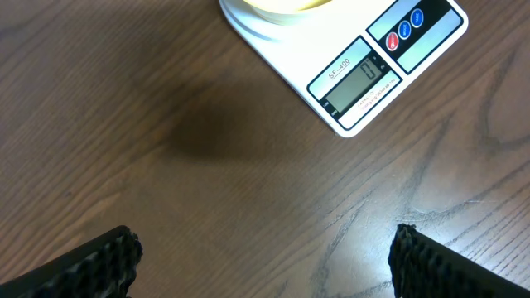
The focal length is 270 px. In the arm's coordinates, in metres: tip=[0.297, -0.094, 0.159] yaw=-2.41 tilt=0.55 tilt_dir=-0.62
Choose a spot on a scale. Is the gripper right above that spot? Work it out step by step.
Scale: pixel (350, 55)
Where the gripper would land: (288, 197)
Error right in the image ~ 0.055 m
Error up in the image ~ 0.128 m
Image right, in the arm's axes = (cos(yaw), sin(yaw)) = (cos(-2.41), sin(-2.41)) = (-0.744, -0.668)
Image up, in the arm's axes = (-sin(yaw), cos(yaw)) = (0.668, -0.744)
Move = error right * image right + error up * image up = 0.055 * (-0.744, -0.668) + 0.128 * (0.668, -0.744) = (0.045, -0.132) m
Target = tip + move = (0.297, -0.094) + (0.045, -0.132) = (0.342, -0.226) m
Distance to move = sqrt(0.045**2 + (-0.132)**2) = 0.139 m
Lined up (within 0.02 m)? 0.139 >= 0.02, so no
